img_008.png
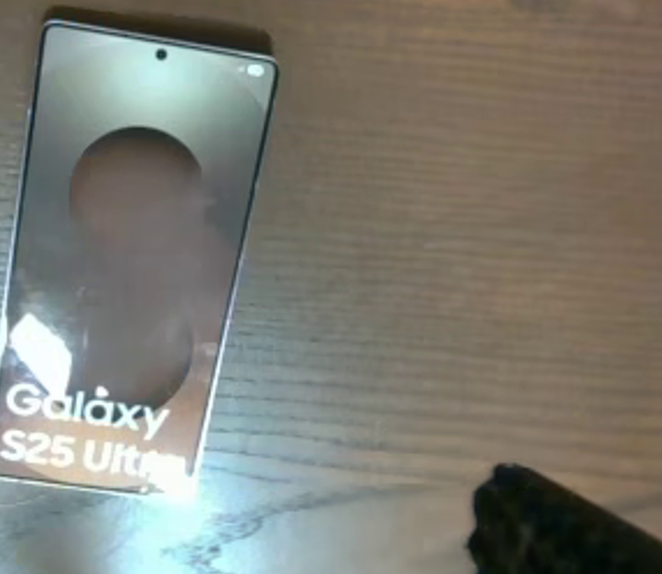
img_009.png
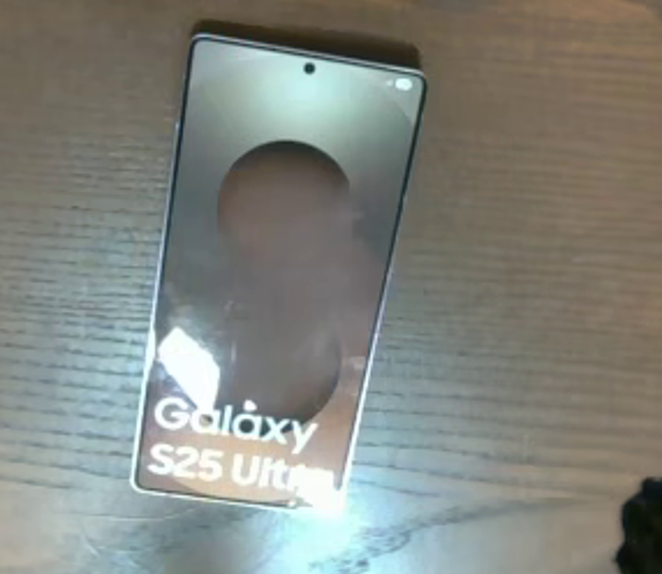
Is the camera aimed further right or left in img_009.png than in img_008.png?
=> Left.
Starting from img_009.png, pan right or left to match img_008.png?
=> Right.
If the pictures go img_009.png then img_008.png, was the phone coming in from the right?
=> Yes.
